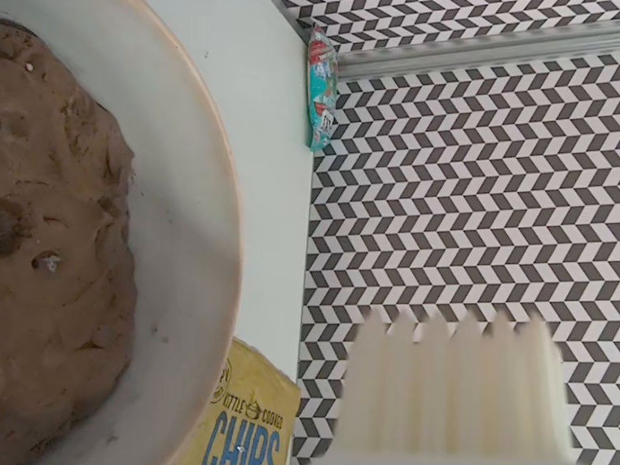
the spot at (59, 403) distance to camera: 10.9 in
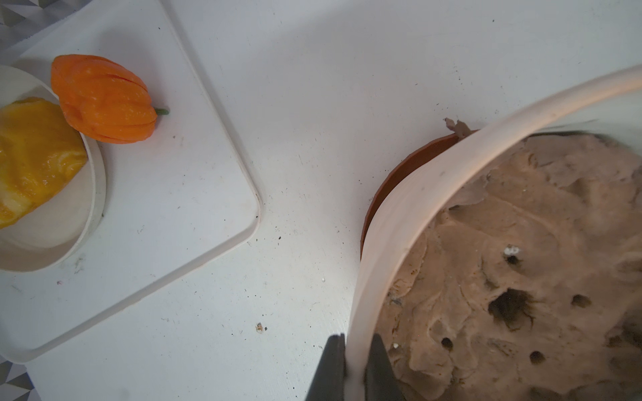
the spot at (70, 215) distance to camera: 9.7 in
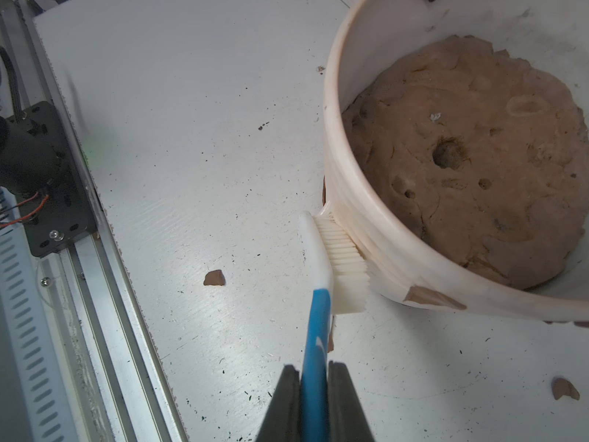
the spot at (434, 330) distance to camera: 9.7 in
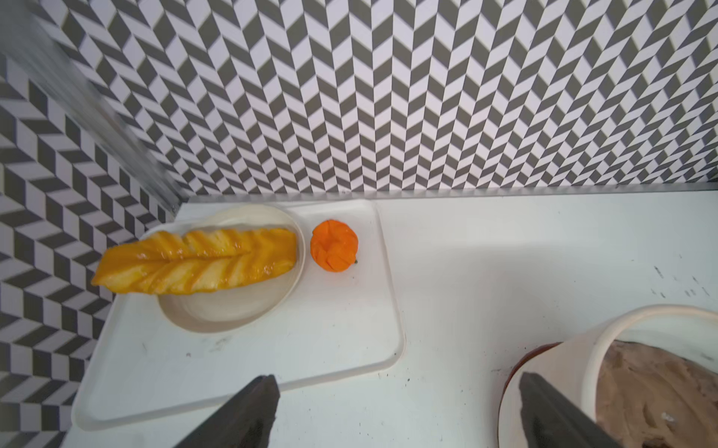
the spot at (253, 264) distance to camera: 13.2 in
